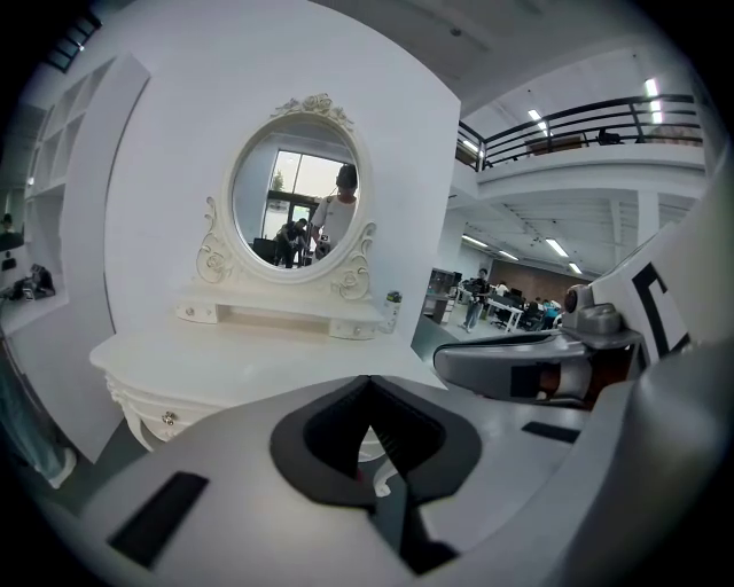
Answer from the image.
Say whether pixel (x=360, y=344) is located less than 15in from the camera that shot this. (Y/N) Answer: N
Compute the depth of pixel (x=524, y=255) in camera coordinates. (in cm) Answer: 443.5cm from the camera.
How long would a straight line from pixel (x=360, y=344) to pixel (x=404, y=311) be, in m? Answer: The distance is about 0.302m.
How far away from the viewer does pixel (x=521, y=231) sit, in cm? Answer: Pixel (x=521, y=231) sits about 323.0cm away.
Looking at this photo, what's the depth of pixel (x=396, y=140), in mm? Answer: Around 563mm.
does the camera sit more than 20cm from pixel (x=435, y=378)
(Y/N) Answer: Y
